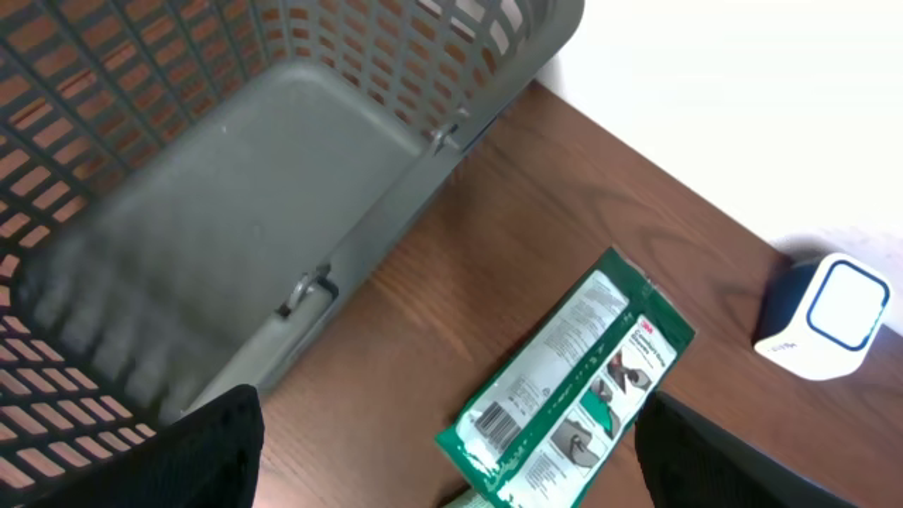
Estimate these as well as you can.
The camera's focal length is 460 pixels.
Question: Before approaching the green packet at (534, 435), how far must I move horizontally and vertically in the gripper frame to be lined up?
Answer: right: 0.074 metres, down: 0.266 metres

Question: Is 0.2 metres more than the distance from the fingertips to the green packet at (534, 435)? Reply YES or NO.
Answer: NO

